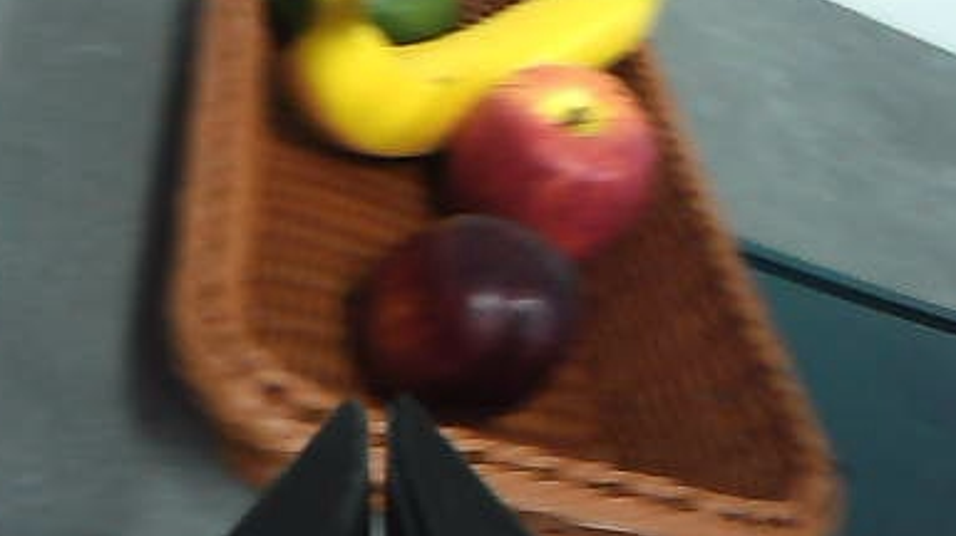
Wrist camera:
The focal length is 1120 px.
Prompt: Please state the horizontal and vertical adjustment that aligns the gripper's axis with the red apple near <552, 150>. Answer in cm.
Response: 5.6cm right, 5.5cm down

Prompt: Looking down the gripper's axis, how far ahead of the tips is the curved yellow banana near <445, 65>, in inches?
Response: 11.7in

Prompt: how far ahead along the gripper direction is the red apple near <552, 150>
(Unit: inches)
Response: 9.6in

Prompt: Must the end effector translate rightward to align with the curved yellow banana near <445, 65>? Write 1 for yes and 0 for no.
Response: 1

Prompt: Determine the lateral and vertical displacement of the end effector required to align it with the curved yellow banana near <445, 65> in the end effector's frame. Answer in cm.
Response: 2.4cm right, 4.1cm down

